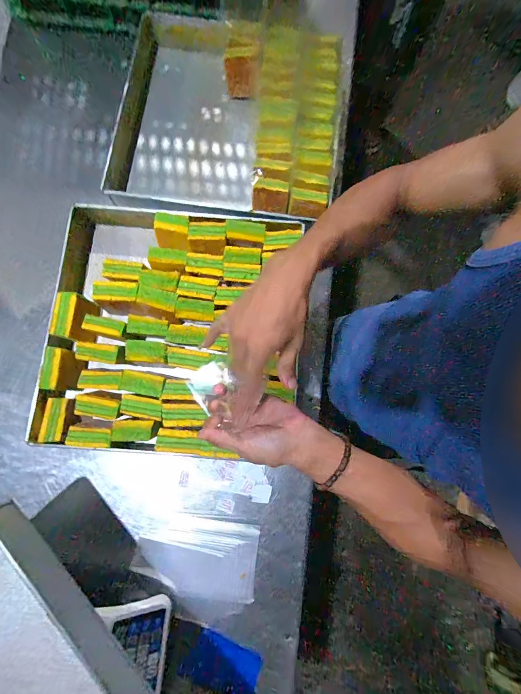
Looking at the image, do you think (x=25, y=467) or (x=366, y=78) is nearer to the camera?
(x=366, y=78)

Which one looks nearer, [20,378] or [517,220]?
[517,220]

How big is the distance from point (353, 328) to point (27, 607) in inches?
22.99

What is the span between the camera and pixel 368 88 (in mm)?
354

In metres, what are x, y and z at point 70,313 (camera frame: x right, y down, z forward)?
(-0.339, -0.060, 0.536)

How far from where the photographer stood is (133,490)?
53.9 cm

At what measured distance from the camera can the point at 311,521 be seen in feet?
1.738

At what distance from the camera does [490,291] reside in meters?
0.325

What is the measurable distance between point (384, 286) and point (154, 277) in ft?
1.272

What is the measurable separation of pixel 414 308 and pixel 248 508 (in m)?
0.432

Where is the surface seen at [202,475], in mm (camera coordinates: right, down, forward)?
(-106, 236, 551)

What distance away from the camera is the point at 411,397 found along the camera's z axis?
1.293 ft

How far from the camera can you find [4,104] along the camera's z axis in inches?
22.51

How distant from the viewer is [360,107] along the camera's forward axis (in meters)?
0.381

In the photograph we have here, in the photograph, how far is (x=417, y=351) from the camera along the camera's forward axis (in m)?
0.386

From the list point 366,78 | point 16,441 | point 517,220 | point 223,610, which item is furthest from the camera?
point 16,441

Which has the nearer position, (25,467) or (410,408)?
(410,408)

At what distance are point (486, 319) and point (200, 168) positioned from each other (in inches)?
23.78

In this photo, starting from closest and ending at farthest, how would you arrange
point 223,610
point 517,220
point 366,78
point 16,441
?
point 517,220 → point 366,78 → point 223,610 → point 16,441

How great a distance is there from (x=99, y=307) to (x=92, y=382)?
0.150 m

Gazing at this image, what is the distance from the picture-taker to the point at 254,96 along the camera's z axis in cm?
65.8

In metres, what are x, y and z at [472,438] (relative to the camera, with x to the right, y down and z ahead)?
(0.255, 0.110, 0.360)

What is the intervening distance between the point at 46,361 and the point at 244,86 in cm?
68.6
